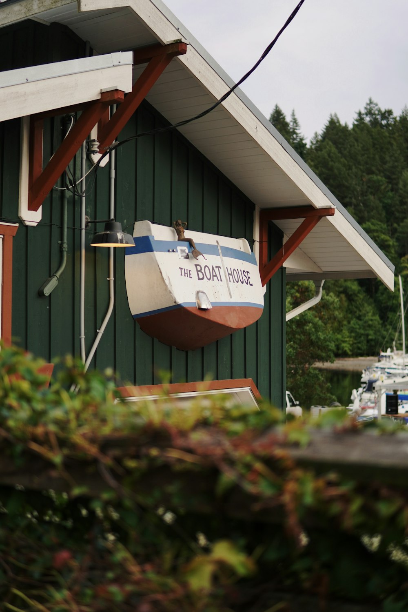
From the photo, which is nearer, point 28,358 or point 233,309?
point 28,358

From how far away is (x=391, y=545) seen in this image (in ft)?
4.50

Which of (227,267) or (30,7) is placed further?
(227,267)

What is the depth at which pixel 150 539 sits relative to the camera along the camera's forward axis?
1390mm

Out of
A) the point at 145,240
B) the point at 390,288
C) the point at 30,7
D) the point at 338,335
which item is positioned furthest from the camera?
the point at 338,335

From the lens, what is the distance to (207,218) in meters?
6.40

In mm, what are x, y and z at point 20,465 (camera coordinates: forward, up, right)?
(1510, -364, -419)

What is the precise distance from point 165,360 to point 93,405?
446 cm

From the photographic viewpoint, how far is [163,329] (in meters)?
5.64

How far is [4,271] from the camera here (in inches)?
178

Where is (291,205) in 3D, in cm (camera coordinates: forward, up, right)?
(686, 104, 90)

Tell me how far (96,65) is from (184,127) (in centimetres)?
171

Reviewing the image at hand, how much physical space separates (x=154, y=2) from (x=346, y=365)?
46934mm

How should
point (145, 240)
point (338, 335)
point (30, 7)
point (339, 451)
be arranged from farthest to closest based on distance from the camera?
1. point (338, 335)
2. point (145, 240)
3. point (30, 7)
4. point (339, 451)

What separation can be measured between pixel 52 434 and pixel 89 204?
406 cm

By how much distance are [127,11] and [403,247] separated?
201ft

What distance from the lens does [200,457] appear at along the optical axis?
1238 millimetres

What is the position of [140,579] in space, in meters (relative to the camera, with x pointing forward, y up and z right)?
(1.32, -0.54, -0.13)

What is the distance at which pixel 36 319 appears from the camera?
15.8ft

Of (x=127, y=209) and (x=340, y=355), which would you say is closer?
(x=127, y=209)

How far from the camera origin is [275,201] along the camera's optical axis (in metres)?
6.86

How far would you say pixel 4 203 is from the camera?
4.59 meters

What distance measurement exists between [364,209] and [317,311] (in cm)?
3620
